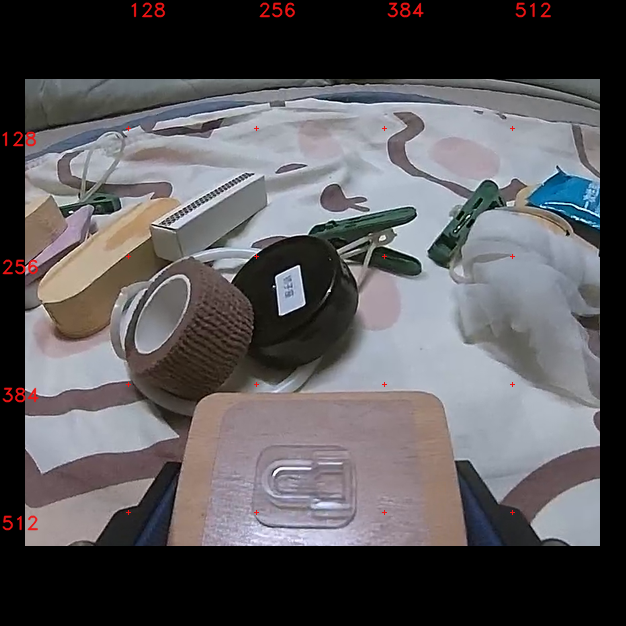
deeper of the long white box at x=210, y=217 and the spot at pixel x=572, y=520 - the long white box at x=210, y=217
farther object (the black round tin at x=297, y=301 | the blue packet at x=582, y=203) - the blue packet
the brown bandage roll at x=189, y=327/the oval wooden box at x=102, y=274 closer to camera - the brown bandage roll
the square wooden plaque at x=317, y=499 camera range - 9.3 cm
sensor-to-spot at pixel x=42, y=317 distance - 17.4 cm
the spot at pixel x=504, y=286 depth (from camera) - 13.1 cm
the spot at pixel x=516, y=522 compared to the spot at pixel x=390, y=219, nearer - the spot at pixel x=516, y=522
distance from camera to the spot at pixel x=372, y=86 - 53.8 cm
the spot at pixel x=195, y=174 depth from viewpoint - 25.0 cm
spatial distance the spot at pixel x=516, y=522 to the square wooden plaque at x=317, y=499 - 4.8 cm
